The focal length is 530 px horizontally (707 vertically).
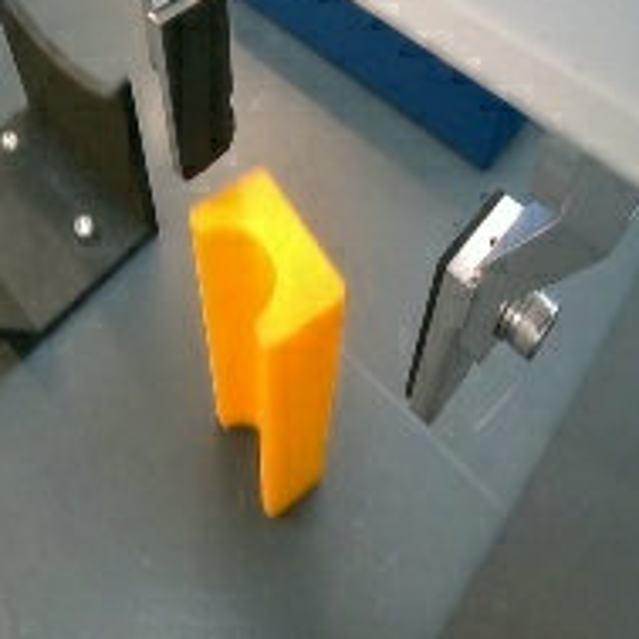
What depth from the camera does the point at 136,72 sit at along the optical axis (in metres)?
0.357

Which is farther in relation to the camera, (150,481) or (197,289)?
(197,289)

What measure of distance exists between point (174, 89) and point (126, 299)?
0.159 metres

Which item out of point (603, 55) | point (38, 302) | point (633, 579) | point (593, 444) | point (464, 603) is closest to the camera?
point (603, 55)

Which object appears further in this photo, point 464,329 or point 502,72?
point 464,329

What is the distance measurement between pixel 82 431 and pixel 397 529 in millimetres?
147

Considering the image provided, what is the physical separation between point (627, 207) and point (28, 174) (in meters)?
0.307

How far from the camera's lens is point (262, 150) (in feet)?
1.081

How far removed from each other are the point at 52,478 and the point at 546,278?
0.212 m

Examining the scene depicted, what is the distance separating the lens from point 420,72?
0.329 metres

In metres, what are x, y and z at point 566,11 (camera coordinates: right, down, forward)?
(0.031, -0.029, 0.070)

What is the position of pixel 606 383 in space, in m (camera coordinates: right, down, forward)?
(0.132, 0.023, 0.251)

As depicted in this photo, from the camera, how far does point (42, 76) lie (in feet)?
0.941

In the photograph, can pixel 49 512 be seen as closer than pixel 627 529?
No

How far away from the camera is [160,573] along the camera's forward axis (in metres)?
0.211

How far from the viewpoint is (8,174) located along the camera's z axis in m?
0.297

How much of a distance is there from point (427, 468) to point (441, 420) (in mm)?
20

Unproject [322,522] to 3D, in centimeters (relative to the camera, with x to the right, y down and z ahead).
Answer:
(0.1, 6.6, 22.7)

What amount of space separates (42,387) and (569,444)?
24.5 centimetres

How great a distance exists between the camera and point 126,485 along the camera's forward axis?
0.745ft

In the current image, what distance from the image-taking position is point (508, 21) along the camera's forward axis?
0.246 ft

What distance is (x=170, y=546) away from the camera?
0.217 m

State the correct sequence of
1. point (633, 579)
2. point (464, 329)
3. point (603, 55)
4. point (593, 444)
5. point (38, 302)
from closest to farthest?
point (603, 55), point (464, 329), point (633, 579), point (593, 444), point (38, 302)
